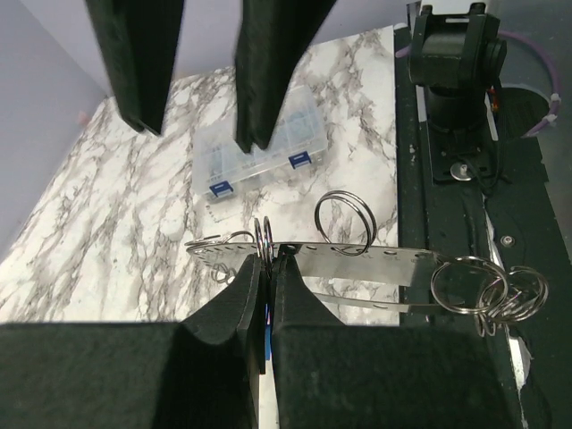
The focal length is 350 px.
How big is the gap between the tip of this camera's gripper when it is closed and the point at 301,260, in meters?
0.01

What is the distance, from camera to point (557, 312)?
0.30 meters

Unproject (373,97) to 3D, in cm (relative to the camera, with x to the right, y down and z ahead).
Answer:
(12.9, -18.6, 53.7)

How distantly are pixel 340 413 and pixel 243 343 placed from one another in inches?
1.61

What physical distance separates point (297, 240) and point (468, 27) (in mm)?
285

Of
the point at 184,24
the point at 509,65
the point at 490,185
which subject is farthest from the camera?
the point at 184,24

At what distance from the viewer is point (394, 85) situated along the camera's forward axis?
0.54 metres

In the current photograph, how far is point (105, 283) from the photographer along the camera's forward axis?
1.694 ft

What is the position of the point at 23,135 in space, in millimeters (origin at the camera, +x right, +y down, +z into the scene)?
(-541, -170, 706)

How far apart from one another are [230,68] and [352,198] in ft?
1.51

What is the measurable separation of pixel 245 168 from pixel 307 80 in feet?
0.76

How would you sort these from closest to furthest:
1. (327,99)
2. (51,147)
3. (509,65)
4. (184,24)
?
(509,65)
(327,99)
(184,24)
(51,147)

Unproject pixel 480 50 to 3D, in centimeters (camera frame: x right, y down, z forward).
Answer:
(18.0, -15.8, 32.5)

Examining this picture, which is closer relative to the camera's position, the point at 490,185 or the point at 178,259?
the point at 490,185

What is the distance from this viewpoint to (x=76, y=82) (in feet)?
2.70

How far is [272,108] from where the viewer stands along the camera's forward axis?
0.10 meters

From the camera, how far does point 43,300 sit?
543 mm

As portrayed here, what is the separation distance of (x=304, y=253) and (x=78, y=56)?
920 mm

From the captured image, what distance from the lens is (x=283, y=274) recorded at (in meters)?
0.12

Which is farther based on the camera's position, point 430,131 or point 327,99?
point 327,99

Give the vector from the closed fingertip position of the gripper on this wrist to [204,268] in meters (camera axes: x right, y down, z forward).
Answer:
(-0.106, 0.047, 0.318)

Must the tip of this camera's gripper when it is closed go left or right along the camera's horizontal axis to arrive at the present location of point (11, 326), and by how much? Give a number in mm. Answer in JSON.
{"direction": "left", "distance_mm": 20}

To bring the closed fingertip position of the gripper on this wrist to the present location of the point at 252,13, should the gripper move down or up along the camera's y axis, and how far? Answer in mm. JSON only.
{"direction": "up", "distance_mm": 68}

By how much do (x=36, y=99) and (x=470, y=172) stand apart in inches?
33.04

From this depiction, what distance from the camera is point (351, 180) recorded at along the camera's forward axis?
463 millimetres

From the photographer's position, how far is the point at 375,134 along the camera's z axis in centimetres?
49.3

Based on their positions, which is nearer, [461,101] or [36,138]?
[461,101]
